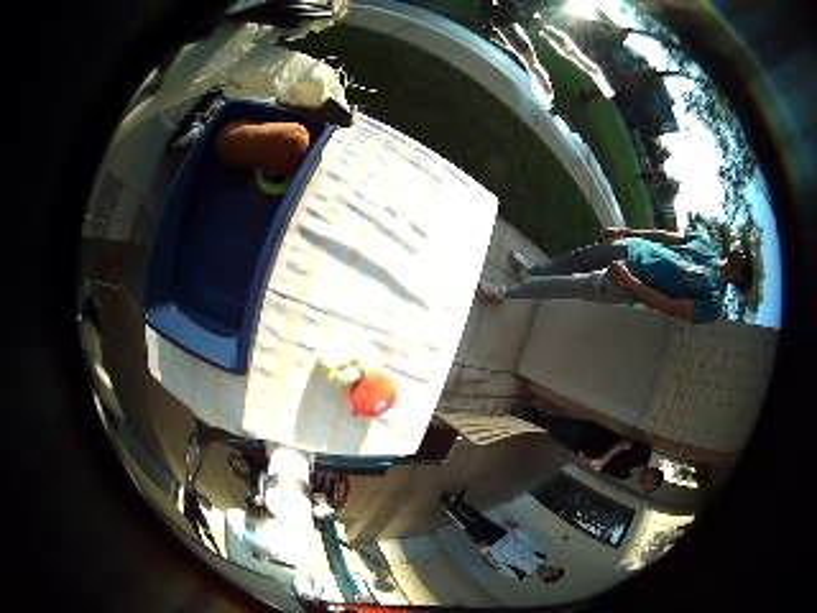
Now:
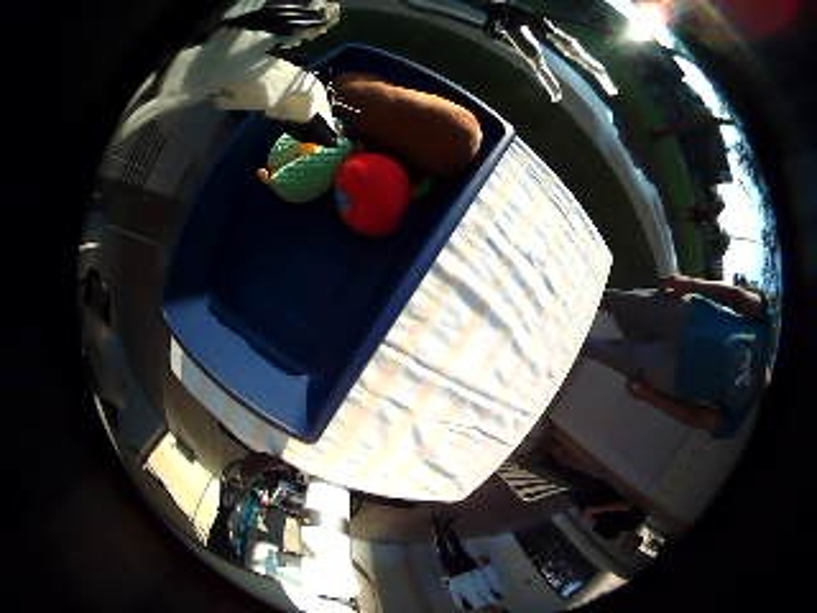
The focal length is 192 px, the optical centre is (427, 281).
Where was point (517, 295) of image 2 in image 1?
[385, 242]
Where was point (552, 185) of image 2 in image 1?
[413, 151]
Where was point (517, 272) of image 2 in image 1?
[379, 224]
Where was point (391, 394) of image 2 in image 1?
[300, 340]
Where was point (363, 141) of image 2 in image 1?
[243, 163]
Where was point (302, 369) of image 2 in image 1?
[233, 332]
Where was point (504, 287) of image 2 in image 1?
[370, 238]
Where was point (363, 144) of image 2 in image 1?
[243, 164]
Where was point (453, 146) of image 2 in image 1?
[288, 149]
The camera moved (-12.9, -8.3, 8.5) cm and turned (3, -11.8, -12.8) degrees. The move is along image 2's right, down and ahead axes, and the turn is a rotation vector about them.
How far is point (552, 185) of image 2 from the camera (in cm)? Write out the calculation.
Match in image 1: (413, 151)
Lens distortion: too large to triangulate
Depth ≈ 29.7 cm
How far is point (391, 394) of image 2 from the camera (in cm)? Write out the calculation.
Match in image 1: (300, 340)
Lens distortion: too large to triangulate
Depth ≈ 24.2 cm
